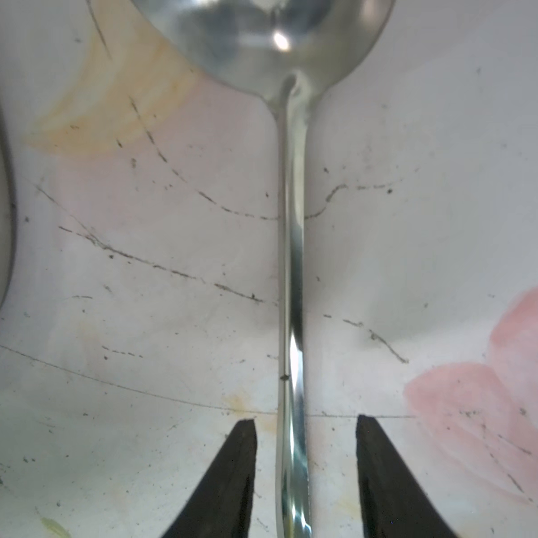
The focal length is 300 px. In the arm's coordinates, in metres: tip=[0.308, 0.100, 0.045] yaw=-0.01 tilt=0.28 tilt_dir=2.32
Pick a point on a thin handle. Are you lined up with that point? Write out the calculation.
Thin handle: pixel (296, 103)
Spot straight below the gripper: (319, 373)
Error right in the picture ≈ -0.008 m
Error up in the picture ≈ 0.095 m
Picture right, in the arm's axes = (cos(yaw), sin(yaw)) = (cos(-0.01), sin(-0.01)) = (1.000, -0.010)
Picture up, in the arm's axes = (-sin(yaw), cos(yaw)) = (0.010, 1.000)
Move = error right * picture right + error up * picture up = -0.008 * (1.000, -0.010) + 0.095 * (0.010, 1.000) = (-0.007, 0.095) m
New position = tip + move = (0.308, 0.100) + (-0.007, 0.095) = (0.301, 0.195) m
Distance to move = sqrt((-0.007)^2 + 0.095^2) = 0.095 m
Lined up (within 0.02 m)? 0.095 >= 0.02, so no
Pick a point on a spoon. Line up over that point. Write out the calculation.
Spoon: pixel (281, 49)
Spot straight below the gripper: (319, 373)
Error right in the picture ≈ -0.013 m
Error up in the picture ≈ 0.109 m
Picture right, in the arm's axes = (cos(yaw), sin(yaw)) = (cos(-0.01), sin(-0.01)) = (1.000, -0.010)
Picture up, in the arm's axes = (-sin(yaw), cos(yaw)) = (0.010, 1.000)
Move = error right * picture right + error up * picture up = -0.013 * (1.000, -0.010) + 0.109 * (0.010, 1.000) = (-0.012, 0.109) m
New position = tip + move = (0.308, 0.100) + (-0.012, 0.109) = (0.296, 0.209) m
Distance to move = sqrt((-0.012)^2 + 0.109^2) = 0.110 m
Lined up already (within 0.02 m)? 0.110 >= 0.02, so no
